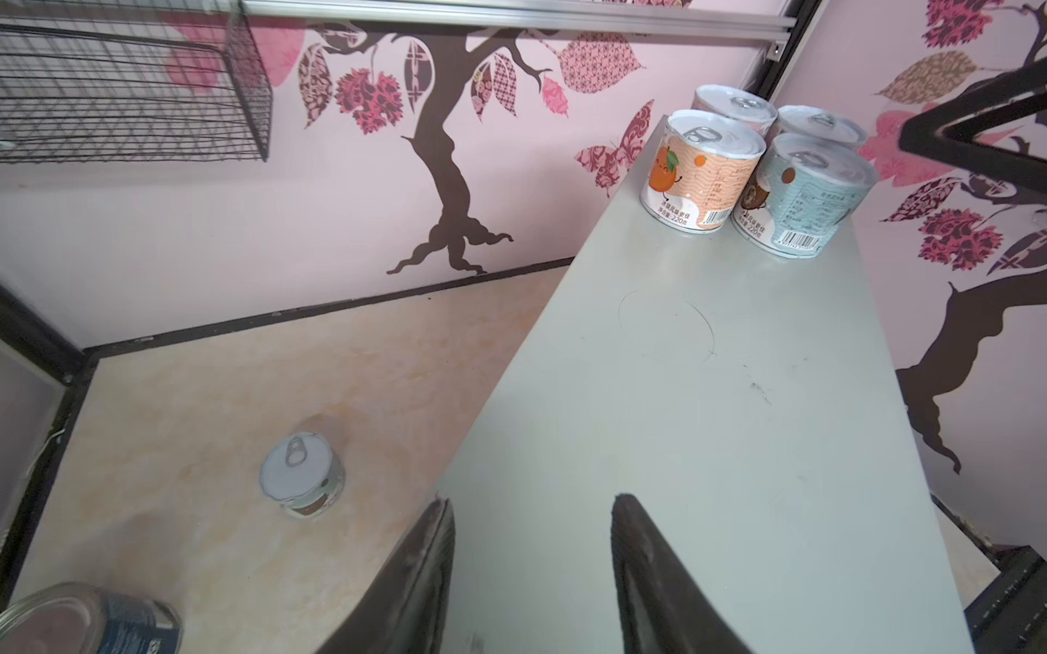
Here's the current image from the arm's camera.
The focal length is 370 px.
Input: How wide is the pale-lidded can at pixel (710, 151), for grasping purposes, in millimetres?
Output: 71mm.
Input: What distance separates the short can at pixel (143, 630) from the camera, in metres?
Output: 0.320m.
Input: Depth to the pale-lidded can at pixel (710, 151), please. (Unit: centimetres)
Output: 26.4cm.
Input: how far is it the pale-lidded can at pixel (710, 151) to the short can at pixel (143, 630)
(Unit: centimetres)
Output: 59.6cm.
